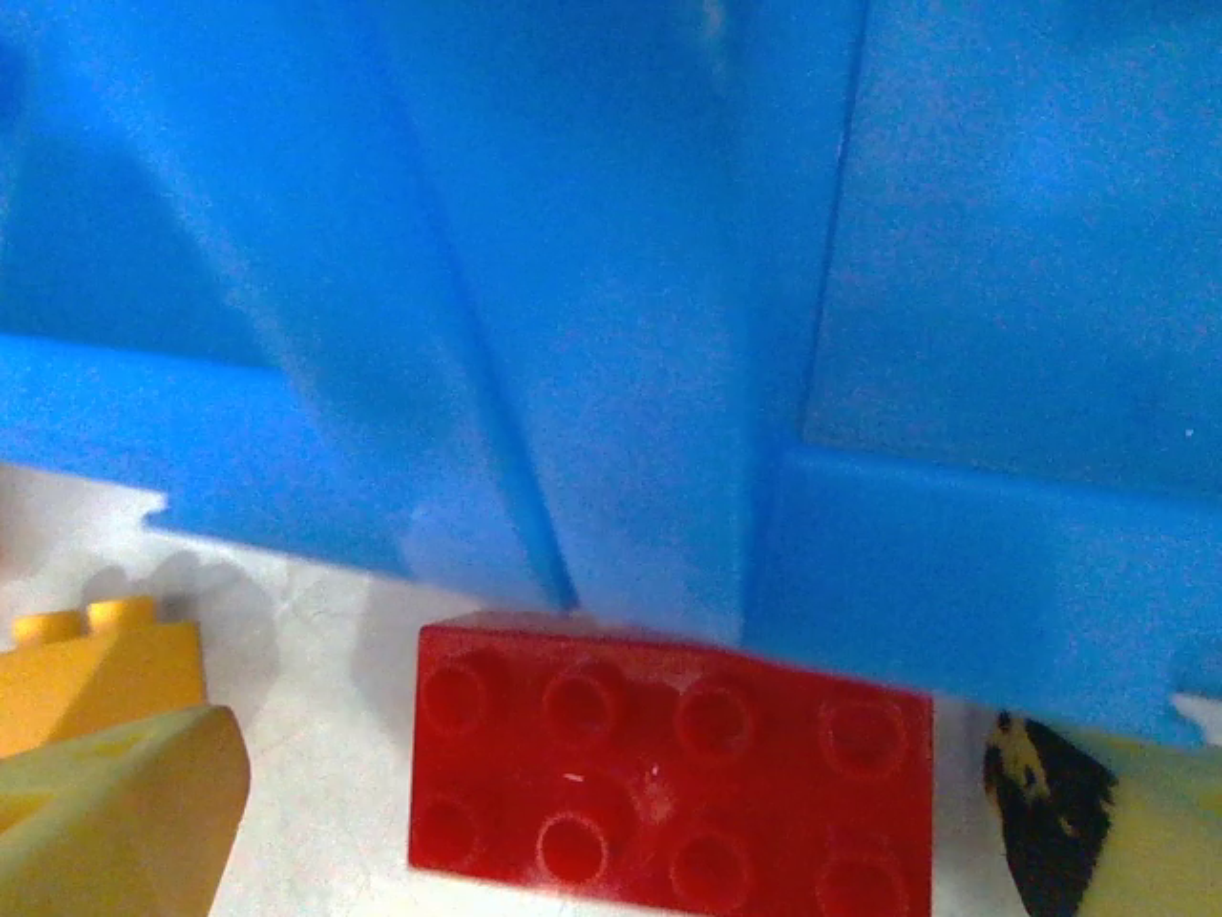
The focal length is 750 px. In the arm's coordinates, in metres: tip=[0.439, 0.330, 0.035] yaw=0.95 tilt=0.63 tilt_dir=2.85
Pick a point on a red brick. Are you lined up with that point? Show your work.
Red brick: pixel (669, 767)
Going straight down, the gripper lands at: (614, 744)
Error right in the picture ≈ 0.008 m
Error up in the picture ≈ -0.002 m
Picture right, in the arm's axes = (cos(yaw), sin(yaw)) = (cos(0.95), sin(0.95)) = (0.582, 0.813)
Picture up, in the arm's axes = (-sin(yaw), cos(yaw)) = (-0.813, 0.582)
Move = error right * picture right + error up * picture up = 0.008 * (0.582, 0.813) + (-0.002) * (-0.813, 0.582) = (0.006, 0.005) m
Target = tip + move = (0.439, 0.330) + (0.006, 0.005) = (0.445, 0.335) m
Distance to move = sqrt(0.006^2 + 0.005^2) = 0.008 m
Lined up (within 0.02 m)? 0.008 < 0.02, so yes
